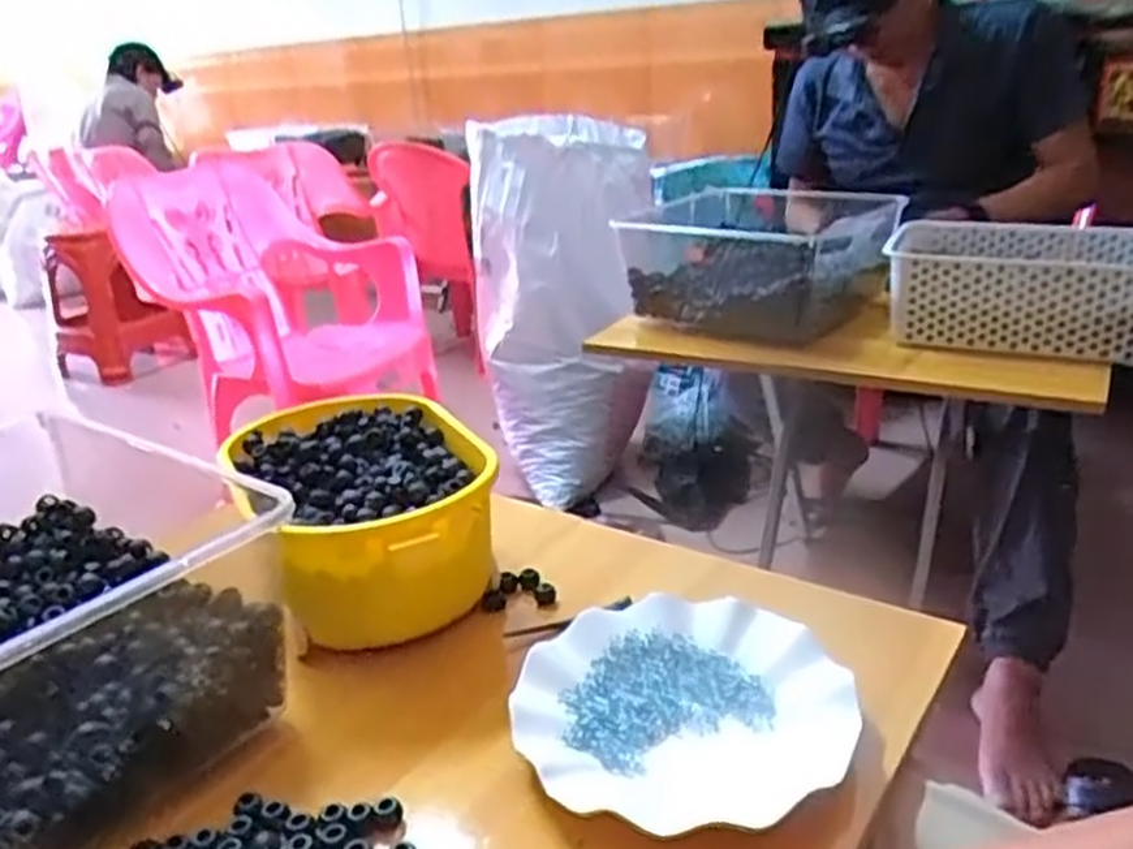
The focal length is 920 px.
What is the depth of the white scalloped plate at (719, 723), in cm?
51.0
